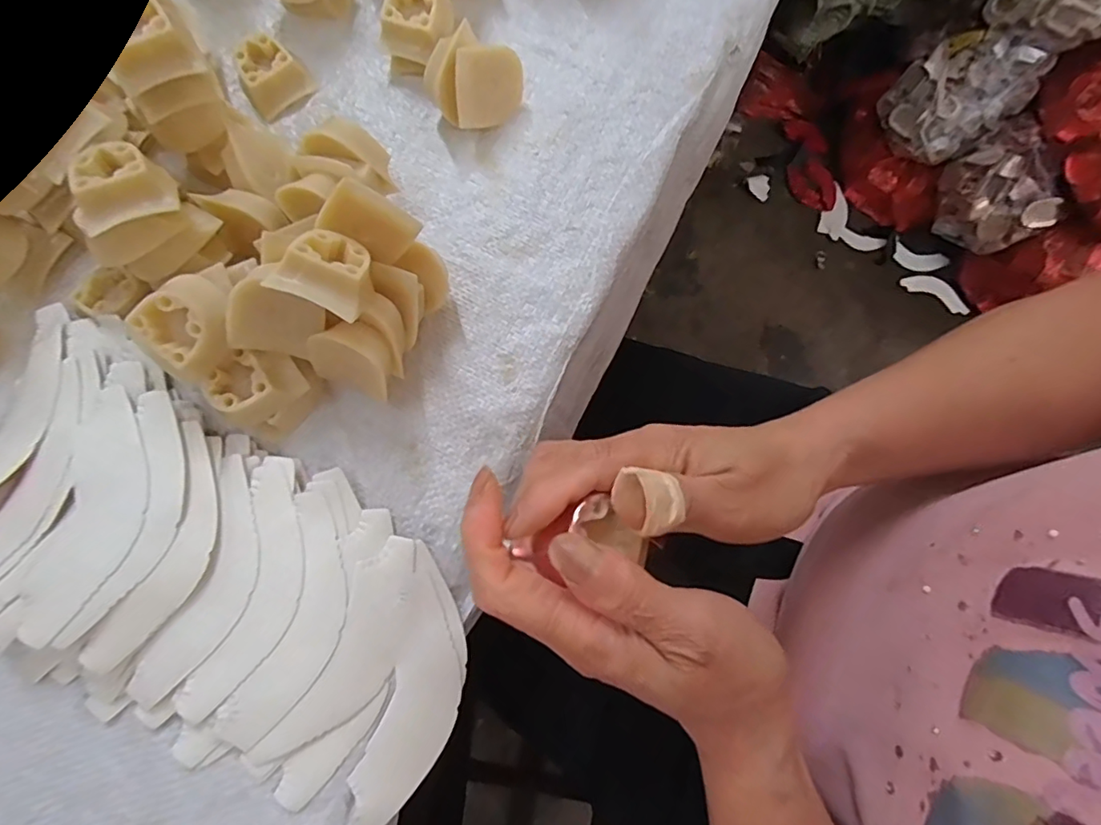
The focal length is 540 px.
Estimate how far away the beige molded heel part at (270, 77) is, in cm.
32.1
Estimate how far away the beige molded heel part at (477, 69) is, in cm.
30.7
